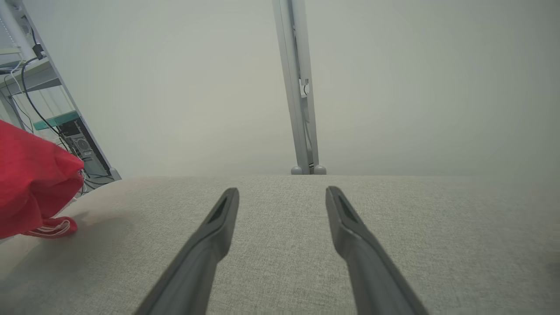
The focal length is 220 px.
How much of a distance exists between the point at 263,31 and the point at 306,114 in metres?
0.242

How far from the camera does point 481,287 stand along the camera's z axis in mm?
173

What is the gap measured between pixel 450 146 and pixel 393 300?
0.649m

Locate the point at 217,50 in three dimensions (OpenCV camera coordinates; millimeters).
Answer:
(-175, -358, 614)

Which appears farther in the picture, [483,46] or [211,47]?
[211,47]

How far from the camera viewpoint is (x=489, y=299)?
16.3 cm

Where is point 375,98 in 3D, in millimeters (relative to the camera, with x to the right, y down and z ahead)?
(248, -198, 550)

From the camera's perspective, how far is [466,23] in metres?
0.416

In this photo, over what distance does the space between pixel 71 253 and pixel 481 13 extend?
0.842 meters

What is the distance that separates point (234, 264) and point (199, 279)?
188mm

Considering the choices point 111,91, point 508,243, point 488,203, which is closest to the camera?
point 508,243

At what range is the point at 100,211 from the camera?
0.413 metres

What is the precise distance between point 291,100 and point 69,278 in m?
0.586

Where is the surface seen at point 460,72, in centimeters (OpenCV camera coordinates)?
(40.4, -22.8, 46.2)

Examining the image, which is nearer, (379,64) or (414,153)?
(379,64)

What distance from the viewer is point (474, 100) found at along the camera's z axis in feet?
1.564

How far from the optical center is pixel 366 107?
22.34 inches

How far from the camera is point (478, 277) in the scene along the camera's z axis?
0.181m

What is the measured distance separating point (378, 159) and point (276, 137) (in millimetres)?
316

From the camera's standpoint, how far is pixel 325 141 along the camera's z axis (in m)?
0.661

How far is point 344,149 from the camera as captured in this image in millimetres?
650

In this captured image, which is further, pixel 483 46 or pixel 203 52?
pixel 203 52

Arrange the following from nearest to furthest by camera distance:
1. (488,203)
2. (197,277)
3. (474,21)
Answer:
(197,277), (488,203), (474,21)
